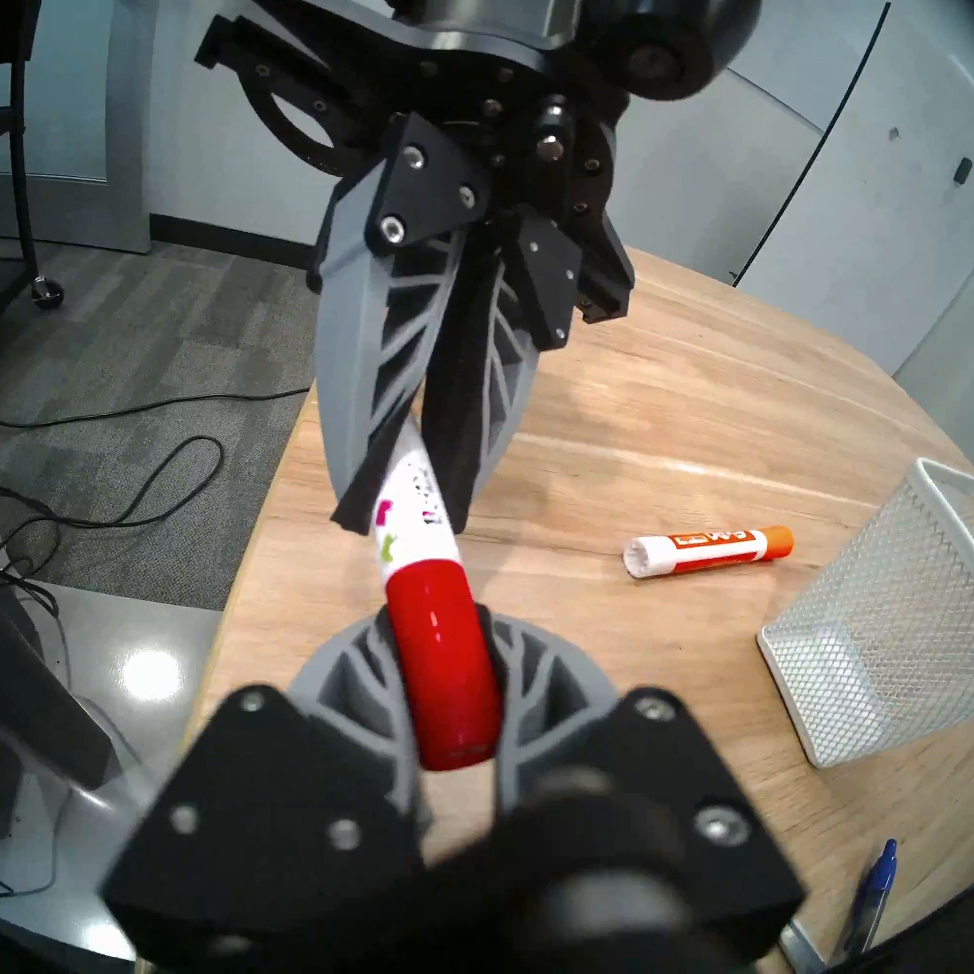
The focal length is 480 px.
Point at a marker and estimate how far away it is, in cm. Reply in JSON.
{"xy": [446, 667], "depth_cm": 8.8}
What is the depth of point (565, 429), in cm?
28.9
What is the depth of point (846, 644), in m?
0.166
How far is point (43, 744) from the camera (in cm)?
41.0
